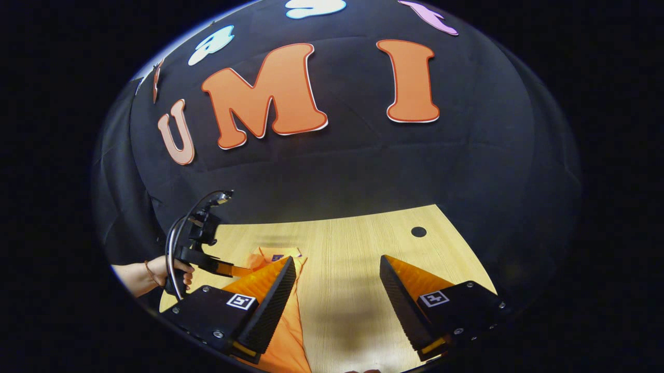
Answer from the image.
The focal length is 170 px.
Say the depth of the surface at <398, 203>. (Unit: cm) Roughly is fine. 58
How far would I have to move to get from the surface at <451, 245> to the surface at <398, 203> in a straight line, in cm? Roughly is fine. 26
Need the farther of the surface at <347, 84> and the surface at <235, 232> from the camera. surface at <235, 232>
